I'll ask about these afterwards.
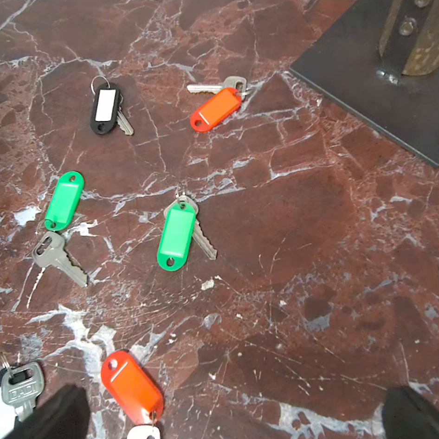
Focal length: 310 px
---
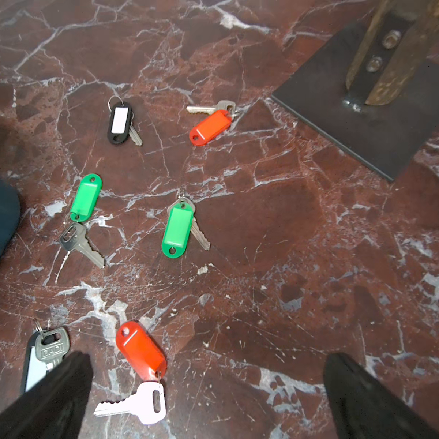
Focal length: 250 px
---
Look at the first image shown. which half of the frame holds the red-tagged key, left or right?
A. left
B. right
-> A
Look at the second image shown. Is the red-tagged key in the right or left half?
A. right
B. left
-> B
